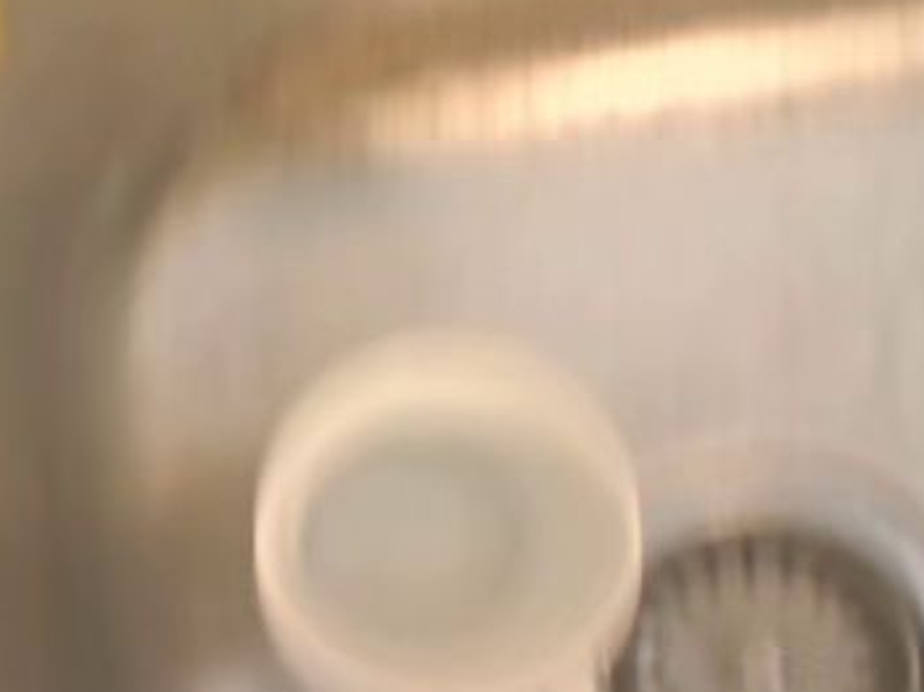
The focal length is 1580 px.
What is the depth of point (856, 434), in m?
0.417
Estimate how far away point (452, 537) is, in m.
0.405
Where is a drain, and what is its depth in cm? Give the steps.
Position in the image: (766, 685)
Edge pixels: (616, 673), (920, 673)
Size in the image = 920 − 616 = 304 px
Physical size ≈ 7.9 cm
Depth = focal length × physical size ÷ size in the image = 1580 × 7.9 ÷ 304 = 41.1 cm
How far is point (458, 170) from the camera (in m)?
0.416
